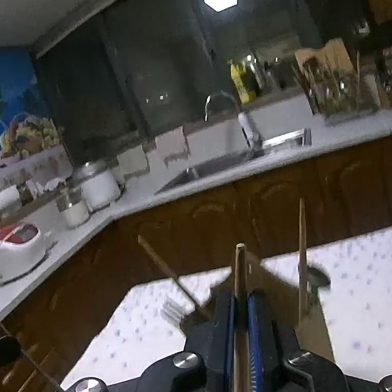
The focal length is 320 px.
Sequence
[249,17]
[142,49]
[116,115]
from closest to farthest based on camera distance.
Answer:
[249,17]
[142,49]
[116,115]

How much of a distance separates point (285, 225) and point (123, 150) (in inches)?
51.33

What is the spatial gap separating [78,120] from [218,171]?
4.682 feet

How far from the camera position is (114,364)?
20.36 inches

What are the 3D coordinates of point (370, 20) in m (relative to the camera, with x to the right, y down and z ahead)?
(1.006, -1.092, 1.492)

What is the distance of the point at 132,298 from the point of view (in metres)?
0.750

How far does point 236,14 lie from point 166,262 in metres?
1.574

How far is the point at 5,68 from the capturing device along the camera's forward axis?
1982 millimetres

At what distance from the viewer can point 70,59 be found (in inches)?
88.54

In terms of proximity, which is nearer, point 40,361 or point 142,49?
point 40,361

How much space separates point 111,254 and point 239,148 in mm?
954

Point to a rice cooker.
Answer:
[16, 248]

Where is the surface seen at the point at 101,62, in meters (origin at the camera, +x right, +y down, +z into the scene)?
(-0.738, -1.011, 2.186)

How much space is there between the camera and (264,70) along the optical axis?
172.6 cm

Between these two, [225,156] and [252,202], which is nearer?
[252,202]

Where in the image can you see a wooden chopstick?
(241, 376)

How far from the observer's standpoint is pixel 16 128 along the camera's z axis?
2.008m

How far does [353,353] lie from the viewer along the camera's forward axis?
0.330 metres

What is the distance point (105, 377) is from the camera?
19.23 inches
